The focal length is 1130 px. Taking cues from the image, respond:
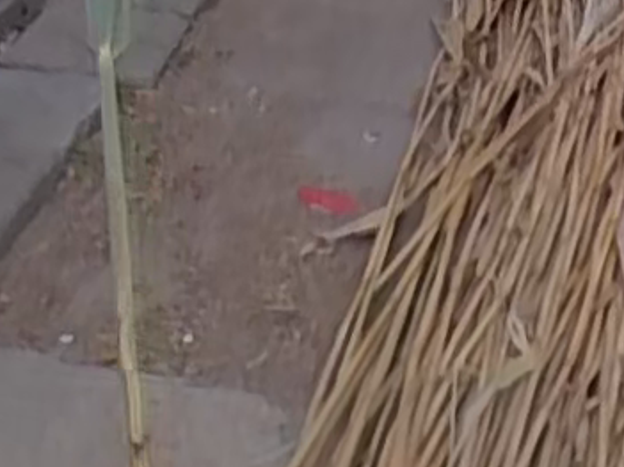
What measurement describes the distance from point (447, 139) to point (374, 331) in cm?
44.5

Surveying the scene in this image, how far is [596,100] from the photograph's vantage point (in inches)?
57.03

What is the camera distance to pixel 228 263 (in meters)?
1.419

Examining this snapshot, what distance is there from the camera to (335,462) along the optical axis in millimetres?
1092

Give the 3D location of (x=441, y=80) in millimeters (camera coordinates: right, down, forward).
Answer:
(208, -245, 1794)

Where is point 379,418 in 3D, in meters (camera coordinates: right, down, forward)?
(0.068, 0.185, 1.143)

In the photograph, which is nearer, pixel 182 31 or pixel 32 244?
pixel 32 244

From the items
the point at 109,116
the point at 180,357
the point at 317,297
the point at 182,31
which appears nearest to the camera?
the point at 109,116

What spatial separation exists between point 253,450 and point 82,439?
0.180 meters

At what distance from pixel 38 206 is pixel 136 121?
0.883 feet

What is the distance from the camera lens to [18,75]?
72.53 inches

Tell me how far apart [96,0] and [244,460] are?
71.8cm

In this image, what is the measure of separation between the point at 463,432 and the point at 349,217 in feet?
1.906

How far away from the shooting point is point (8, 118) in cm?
170.0

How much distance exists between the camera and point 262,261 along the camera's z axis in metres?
1.431

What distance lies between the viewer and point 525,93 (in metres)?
1.495

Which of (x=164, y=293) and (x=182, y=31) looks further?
(x=182, y=31)

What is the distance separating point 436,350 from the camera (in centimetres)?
110.8

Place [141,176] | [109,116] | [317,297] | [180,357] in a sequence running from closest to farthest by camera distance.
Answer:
[109,116], [180,357], [317,297], [141,176]

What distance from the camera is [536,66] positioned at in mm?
1591

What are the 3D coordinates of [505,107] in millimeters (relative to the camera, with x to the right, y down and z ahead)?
(264, -172, 1525)

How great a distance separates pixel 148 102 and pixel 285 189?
32.4 centimetres

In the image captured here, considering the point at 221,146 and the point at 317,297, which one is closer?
the point at 317,297
